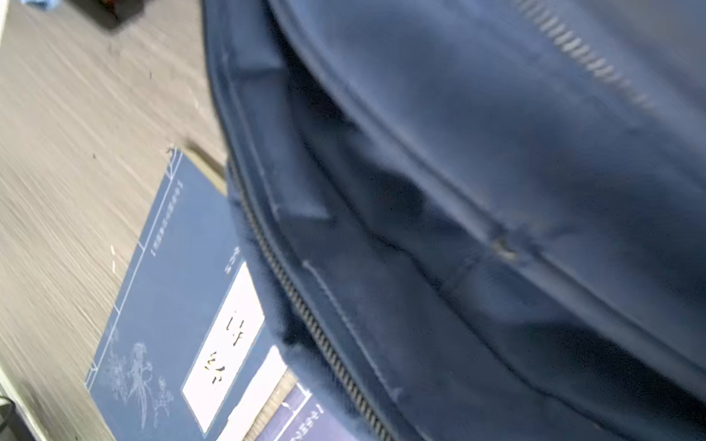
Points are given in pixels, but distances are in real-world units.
The segment joining the point at 47,345 and the point at 191,96 has a length of 24.2 cm.
From the look of it, the point at 47,345 is 35.2 cm from the camera.
Relative to the camera, the point at 7,138 sits at a depth of 38.8 cm.
